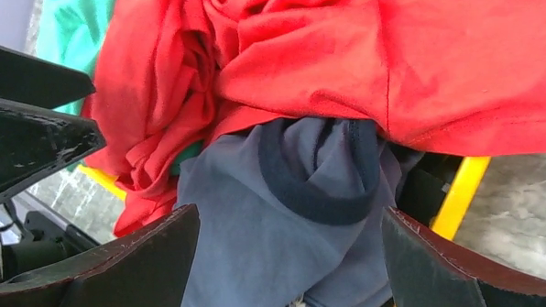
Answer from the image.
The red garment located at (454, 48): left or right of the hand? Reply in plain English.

To reach the red garment located at (454, 48), the hand has to go right.

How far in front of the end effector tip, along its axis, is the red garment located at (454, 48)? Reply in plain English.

Counting only the direction the gripper points, the red garment located at (454, 48) is ahead of the jaw tips by 8.5 centimetres.

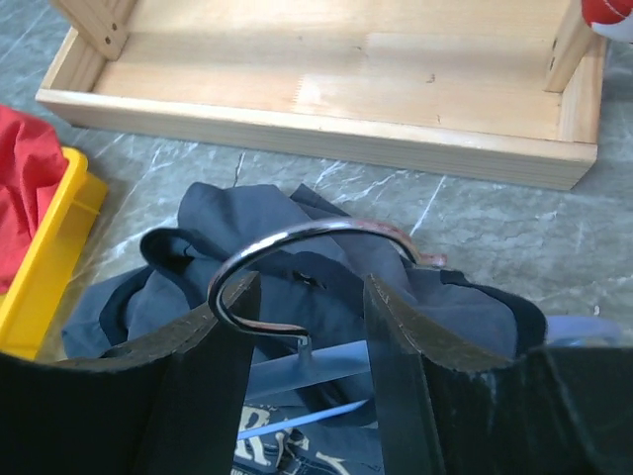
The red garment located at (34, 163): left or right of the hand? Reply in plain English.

To reach the red garment located at (34, 163), the hand has to go left.

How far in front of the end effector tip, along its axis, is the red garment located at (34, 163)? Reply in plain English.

Counting only the direction the gripper points, the red garment located at (34, 163) is ahead of the jaw tips by 21.9 centimetres.

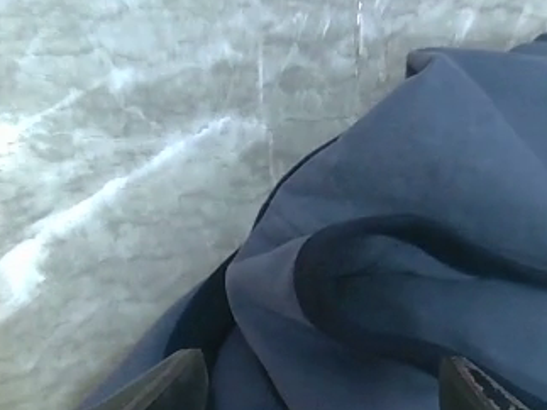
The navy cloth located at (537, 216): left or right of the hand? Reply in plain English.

To reach the navy cloth, the hand has to go right.

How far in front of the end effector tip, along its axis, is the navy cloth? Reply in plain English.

Counting only the direction the gripper points, the navy cloth is ahead of the jaw tips by 6.0 centimetres.

